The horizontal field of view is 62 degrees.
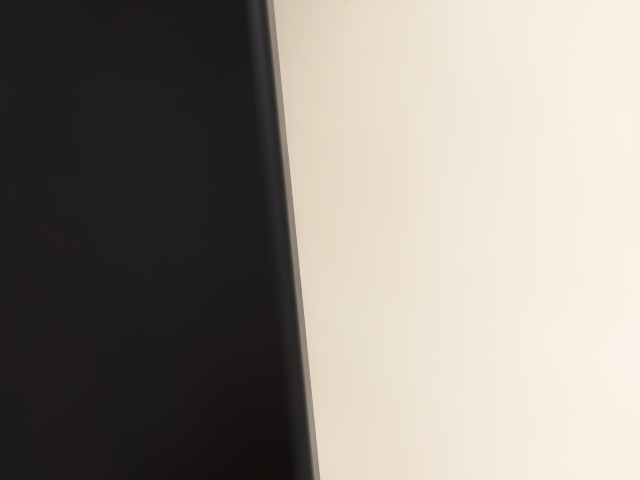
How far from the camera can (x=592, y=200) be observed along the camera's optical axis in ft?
0.92

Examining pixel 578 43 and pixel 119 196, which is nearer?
pixel 119 196

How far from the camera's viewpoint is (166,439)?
19.8 centimetres

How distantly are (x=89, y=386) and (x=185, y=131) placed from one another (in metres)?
0.10

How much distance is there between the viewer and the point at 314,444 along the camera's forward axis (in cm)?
20.9

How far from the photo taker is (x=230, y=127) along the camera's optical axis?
7.47 inches

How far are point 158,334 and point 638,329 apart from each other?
0.806ft

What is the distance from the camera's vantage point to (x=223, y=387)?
0.20 m

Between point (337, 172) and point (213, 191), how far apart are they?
4.45 inches

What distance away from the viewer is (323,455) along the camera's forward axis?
0.30 metres

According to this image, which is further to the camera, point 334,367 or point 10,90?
point 334,367

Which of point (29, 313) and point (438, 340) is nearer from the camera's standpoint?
point (29, 313)

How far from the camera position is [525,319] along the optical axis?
287 millimetres

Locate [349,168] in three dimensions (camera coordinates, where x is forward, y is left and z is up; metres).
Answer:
(0.291, -0.016, 0.039)

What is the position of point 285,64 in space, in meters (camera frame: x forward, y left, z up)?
(0.291, 0.019, 0.097)

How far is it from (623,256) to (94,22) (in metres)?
0.27

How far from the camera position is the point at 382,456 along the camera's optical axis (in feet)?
0.98

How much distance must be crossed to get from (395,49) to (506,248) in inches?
4.86

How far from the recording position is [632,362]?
28.3 cm

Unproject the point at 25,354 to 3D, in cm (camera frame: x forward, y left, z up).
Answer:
(20.2, 11.3, -4.4)

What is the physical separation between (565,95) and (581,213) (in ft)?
0.21
